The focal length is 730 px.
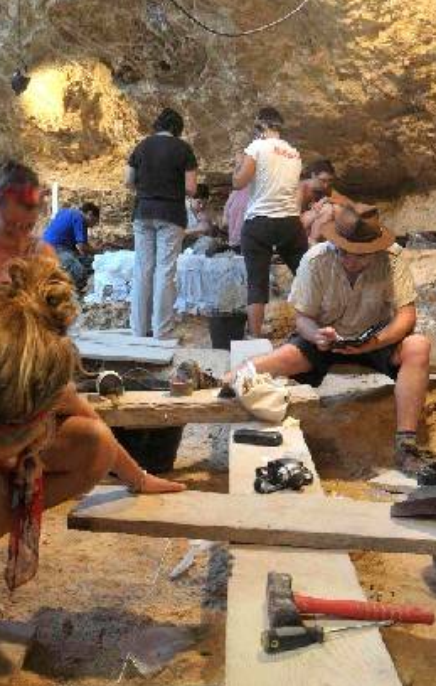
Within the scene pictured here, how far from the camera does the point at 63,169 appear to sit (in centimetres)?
1097

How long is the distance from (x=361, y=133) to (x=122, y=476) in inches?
272

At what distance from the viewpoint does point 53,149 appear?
35.9ft

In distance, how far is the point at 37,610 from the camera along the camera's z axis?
8.32 feet

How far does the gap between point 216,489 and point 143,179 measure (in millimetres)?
3270

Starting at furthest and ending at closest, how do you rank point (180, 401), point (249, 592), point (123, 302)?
1. point (123, 302)
2. point (180, 401)
3. point (249, 592)

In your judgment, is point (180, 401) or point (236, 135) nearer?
point (180, 401)

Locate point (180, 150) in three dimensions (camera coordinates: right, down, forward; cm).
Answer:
(-31, -161, 625)

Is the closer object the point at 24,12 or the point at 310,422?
the point at 310,422

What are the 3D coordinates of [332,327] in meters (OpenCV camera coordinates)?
(0.70, -0.09, 4.39)

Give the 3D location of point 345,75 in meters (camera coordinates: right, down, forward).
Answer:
(1.40, -2.90, 8.04)

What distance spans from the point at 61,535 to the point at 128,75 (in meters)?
7.86

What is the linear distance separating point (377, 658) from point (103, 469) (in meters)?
1.07

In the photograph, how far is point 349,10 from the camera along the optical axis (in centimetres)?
750

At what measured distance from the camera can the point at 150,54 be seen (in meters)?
9.42

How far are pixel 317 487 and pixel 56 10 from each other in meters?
8.44

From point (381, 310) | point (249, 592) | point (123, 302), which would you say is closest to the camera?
point (249, 592)

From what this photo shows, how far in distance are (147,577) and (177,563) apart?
175mm

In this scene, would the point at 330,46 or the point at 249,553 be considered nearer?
the point at 249,553

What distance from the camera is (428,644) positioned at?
230 cm

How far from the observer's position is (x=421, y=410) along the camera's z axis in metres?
4.23

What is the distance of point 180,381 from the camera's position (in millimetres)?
3869

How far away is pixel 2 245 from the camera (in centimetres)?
358
